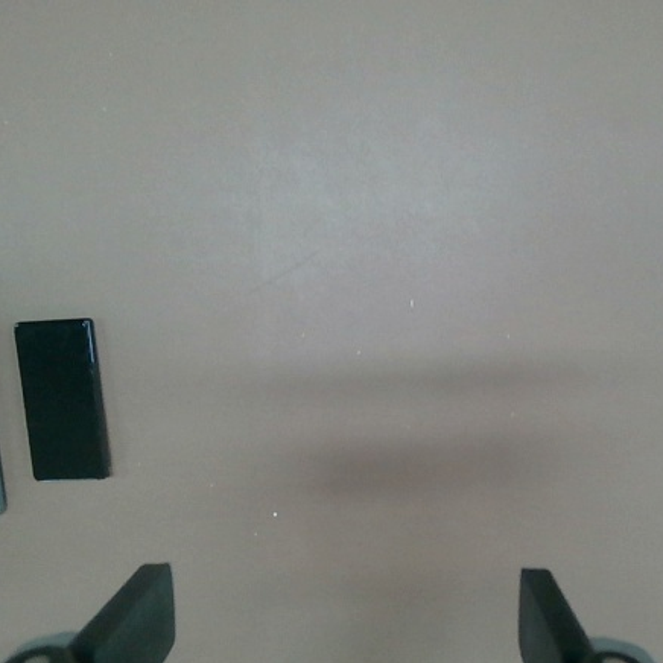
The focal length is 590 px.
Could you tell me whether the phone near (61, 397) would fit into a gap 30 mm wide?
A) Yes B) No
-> B
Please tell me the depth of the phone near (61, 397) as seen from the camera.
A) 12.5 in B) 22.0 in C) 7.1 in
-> B
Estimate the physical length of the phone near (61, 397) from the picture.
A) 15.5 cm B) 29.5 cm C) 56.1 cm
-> A
